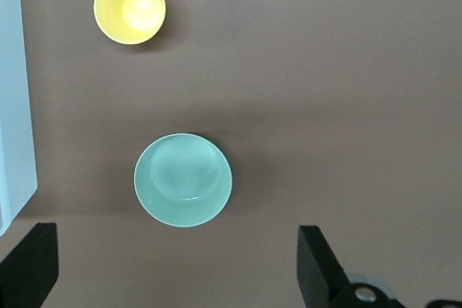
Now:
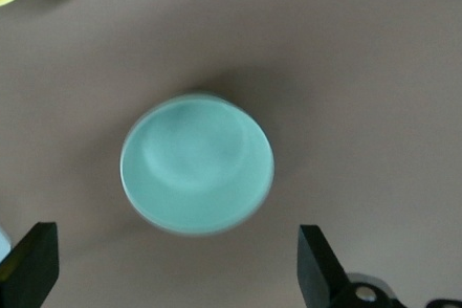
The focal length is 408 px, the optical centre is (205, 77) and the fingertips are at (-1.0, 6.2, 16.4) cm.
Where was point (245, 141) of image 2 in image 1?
[217, 178]
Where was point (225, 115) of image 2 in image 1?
[211, 156]
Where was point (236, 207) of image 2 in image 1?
[195, 219]
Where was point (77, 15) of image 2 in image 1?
[151, 62]
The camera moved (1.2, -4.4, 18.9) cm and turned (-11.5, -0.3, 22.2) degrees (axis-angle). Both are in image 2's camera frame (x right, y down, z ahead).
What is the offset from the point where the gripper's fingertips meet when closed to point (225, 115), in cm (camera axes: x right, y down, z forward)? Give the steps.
In image 1: (211, 156)
Lens distortion: small
Without the rotation = (211, 156) rotated by (11.5, 0.3, -22.2) degrees = (226, 67)
Shift in y = 67 - 115 = -48 px
Pixels from centre = 67 - 77 = -10 px
Depth = (focal length * move down - pixels from centre * move ahead) / shift = (408 * (-4.4) - (-10) * 18.9) / (-48) = (-1795.2 - (-189)) / (-48) = -1606.2 / (-48) = 33.5 cm
Right of the camera = (x - centre x) * depth / focal length = (225 - 205) * 33.5 / 408 = 1.6 cm
Down from the camera = (y - centre y) * depth / focal length = (115 - 77) * 33.5 / 408 = 3.1 cm
Offset = (right, down, depth) - fingertips = (1.6, 3.1, 33.5) - (-1.0, 6.2, 16.4) = (2.6, -3.1, 17.1) cm
Between the fingers? no
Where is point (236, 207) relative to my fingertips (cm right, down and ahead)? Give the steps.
In image 1: (195, 219)
Lens distortion: small
Without the rotation = (195, 219) rotated by (11.5, 0.3, -22.2) degrees = (234, 127)
Shift in y = 127 - 207 = -80 px
Pixels from centre = 127 - 77 = 50 px
Depth = (focal length * move down - pixels from centre * move ahead) / shift = (408 * (-4.4) - 50 * 18.9) / (-80) = (-1795.2 - 945) / (-80) = -2740.2 / (-80) = 34.3 cm
Right of the camera = (x - centre x) * depth / focal length = (236 - 205) * 34.3 / 408 = 2.6 cm
Down from the camera = (y - centre y) * depth / focal length = (207 - 77) * 34.3 / 408 = 10.9 cm
Offset = (right, down, depth) - fingertips = (2.6, 10.9, 34.3) - (-1.0, 6.2, 16.4) = (3.6, 4.7, 17.9) cm
Between the fingers? no
